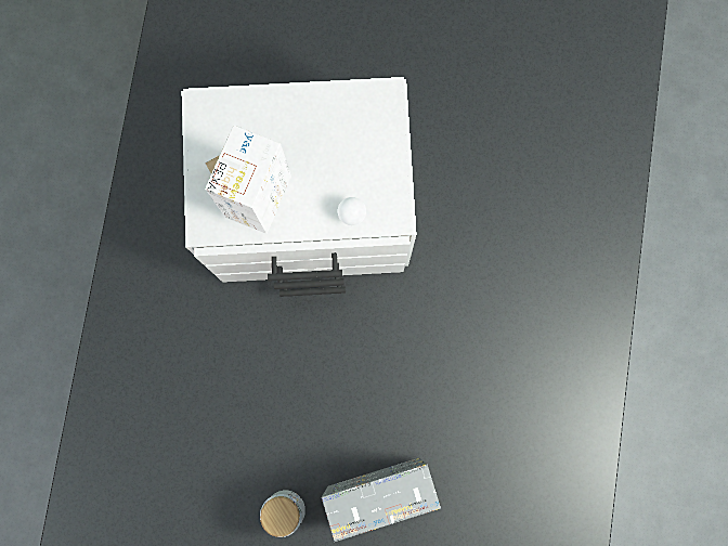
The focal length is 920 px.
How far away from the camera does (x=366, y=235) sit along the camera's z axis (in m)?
1.300

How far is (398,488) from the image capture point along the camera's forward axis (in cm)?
131.0

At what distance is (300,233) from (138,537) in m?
0.596

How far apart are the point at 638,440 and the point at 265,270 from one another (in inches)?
45.90

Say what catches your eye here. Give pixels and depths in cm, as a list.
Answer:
- box [379,498]: 130.8 cm
- ball [351,211]: 126.5 cm
- jar [282,514]: 141.2 cm

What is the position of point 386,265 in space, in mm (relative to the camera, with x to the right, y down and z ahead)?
(36, -11, 1488)

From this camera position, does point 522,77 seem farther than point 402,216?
Yes

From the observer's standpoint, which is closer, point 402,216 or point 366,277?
point 402,216

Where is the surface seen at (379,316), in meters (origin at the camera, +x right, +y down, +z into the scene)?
(0.026, 0.074, 1.559)

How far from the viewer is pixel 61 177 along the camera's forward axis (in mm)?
2305

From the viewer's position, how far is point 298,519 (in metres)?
1.412

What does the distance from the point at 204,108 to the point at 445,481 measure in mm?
708

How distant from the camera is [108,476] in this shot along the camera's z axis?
152.1 centimetres

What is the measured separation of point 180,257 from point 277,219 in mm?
336

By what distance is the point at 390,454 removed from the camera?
1524 millimetres

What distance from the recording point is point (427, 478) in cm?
131.2

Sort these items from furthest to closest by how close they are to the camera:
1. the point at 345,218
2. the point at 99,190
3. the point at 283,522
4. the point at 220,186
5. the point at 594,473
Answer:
the point at 99,190, the point at 594,473, the point at 283,522, the point at 345,218, the point at 220,186

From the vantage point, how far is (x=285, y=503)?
1.415 m
